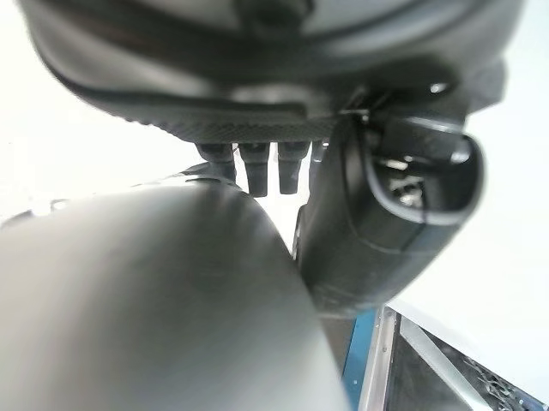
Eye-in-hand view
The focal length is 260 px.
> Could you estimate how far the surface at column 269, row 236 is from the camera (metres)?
About 0.08 metres
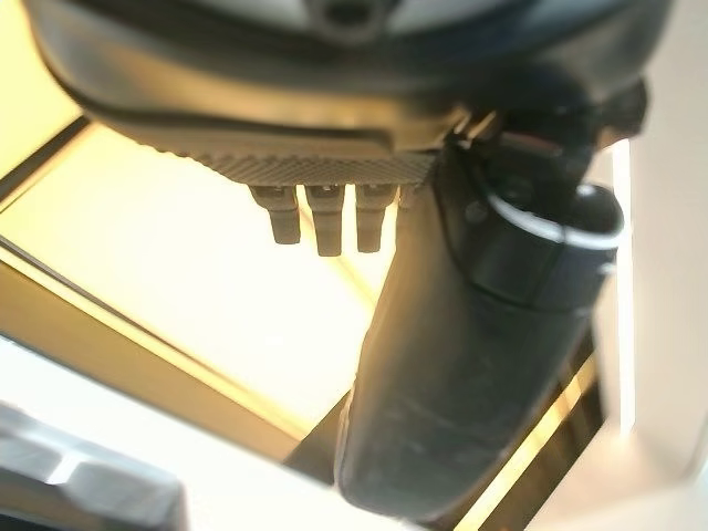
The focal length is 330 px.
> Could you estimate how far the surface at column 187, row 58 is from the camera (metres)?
About 0.05 metres
